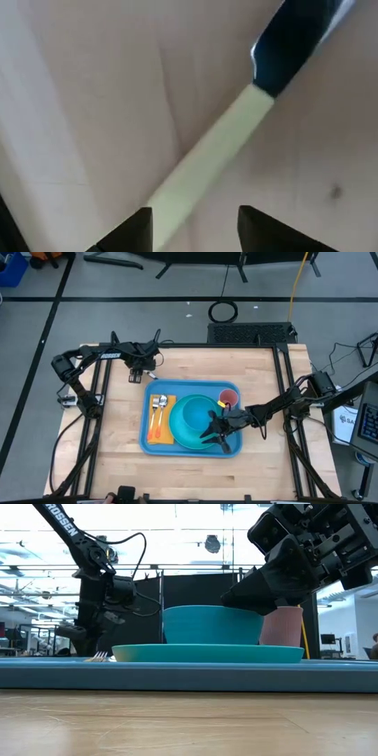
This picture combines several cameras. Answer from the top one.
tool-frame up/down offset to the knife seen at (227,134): 0.030 m up.
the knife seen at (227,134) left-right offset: 0.012 m to the right.
